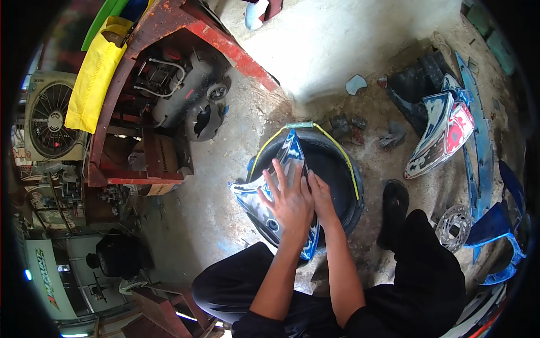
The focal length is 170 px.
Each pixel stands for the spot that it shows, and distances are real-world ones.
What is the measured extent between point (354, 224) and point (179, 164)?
3.448ft

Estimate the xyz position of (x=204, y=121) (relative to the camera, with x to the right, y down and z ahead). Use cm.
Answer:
(-41.0, -31.7, 94.0)

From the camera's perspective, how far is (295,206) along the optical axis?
0.35 metres

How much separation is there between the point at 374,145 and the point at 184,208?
1.15 metres

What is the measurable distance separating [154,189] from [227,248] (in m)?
0.55

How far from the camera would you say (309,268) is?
0.69m

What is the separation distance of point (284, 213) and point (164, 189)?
888 mm

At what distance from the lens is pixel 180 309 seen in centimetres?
114.4

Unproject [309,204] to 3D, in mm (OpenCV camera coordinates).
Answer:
(79, 65, 369)

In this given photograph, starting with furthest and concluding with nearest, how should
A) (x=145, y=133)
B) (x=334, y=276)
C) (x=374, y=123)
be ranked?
(x=145, y=133) → (x=374, y=123) → (x=334, y=276)

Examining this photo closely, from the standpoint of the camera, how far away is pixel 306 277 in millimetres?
696

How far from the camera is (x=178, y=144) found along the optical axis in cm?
101.8

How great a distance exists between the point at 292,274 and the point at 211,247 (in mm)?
808

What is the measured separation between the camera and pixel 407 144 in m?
0.51

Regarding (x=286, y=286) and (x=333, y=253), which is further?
(x=333, y=253)

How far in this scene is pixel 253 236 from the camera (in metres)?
0.83

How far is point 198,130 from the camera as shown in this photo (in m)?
0.95

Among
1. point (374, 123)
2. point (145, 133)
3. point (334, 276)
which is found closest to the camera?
point (334, 276)

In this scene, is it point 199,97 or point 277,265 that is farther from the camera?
point 199,97

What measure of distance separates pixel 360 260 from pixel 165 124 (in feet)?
3.94

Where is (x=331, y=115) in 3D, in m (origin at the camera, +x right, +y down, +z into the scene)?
(0.234, -0.236, 0.640)

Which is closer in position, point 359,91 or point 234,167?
point 359,91

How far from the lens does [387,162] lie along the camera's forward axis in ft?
1.79
